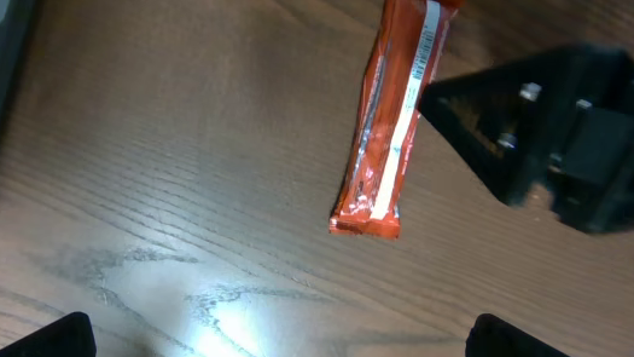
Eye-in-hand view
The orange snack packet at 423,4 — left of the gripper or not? No
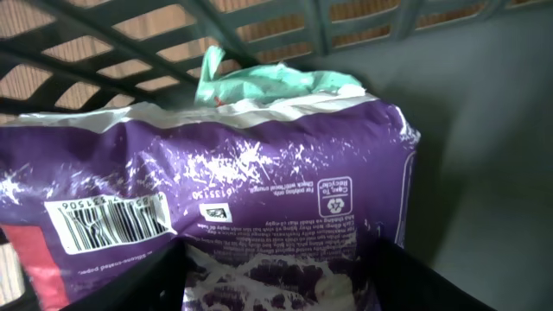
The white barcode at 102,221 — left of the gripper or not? Yes
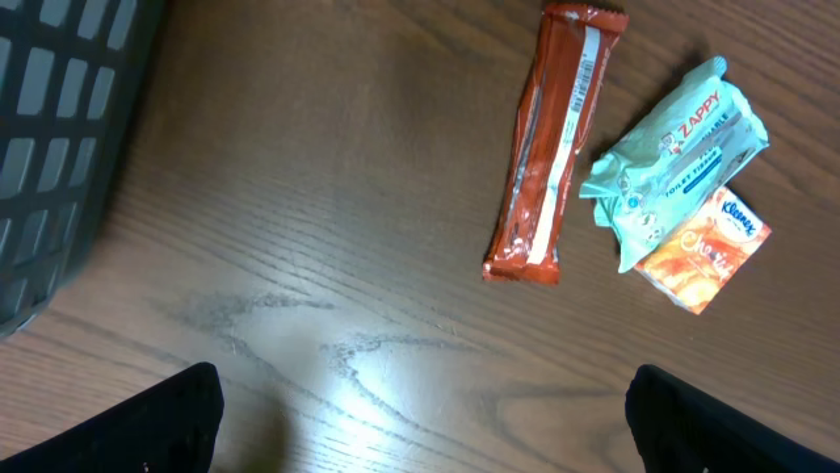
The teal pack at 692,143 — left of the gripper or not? No
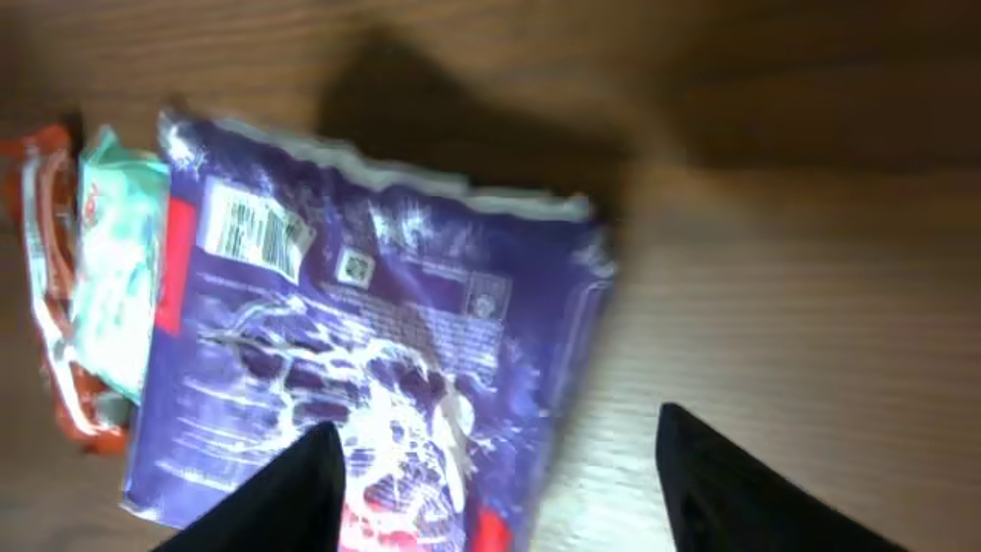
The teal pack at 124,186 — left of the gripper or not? Yes
